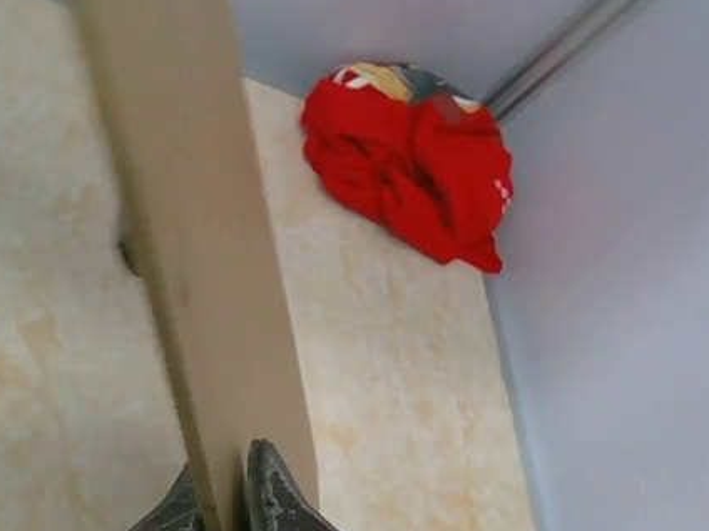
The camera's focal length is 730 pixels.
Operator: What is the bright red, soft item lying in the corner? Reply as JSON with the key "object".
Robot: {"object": "cloth"}
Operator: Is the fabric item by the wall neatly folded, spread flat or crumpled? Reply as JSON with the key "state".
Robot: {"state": "crumpled"}
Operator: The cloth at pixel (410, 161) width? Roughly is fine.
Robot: 9 inches
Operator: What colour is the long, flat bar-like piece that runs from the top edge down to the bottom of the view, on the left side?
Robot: Tan or light brown
